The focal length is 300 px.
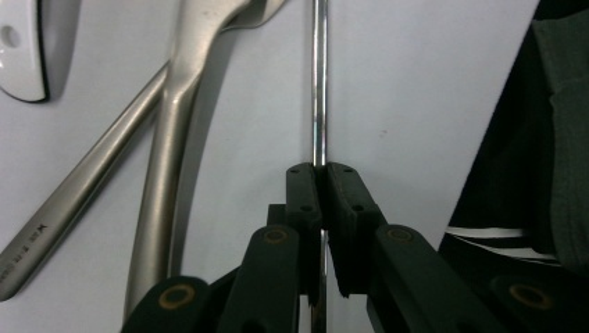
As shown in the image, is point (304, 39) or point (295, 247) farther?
point (304, 39)

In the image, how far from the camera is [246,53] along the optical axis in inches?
4.05

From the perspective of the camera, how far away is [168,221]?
104 millimetres

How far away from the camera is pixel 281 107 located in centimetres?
10.5

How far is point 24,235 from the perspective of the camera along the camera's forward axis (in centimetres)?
10.8

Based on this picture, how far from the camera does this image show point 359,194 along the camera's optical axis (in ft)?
0.25

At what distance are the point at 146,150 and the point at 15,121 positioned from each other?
0.150 ft

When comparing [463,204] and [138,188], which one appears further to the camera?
[463,204]

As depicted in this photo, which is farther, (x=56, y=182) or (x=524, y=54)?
(x=524, y=54)

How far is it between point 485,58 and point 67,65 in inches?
5.69

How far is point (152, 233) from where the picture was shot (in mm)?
104

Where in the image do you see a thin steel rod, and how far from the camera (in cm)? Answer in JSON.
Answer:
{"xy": [320, 83], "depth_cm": 10.4}

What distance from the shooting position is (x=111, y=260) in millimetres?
112

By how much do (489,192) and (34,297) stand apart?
0.22 meters

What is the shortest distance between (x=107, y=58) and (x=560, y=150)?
8.17 inches

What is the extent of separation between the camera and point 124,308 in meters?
0.11

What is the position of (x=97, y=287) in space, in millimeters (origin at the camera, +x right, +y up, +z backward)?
(-74, -46, -113)

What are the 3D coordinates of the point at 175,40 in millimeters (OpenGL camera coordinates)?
(-37, 39, -92)
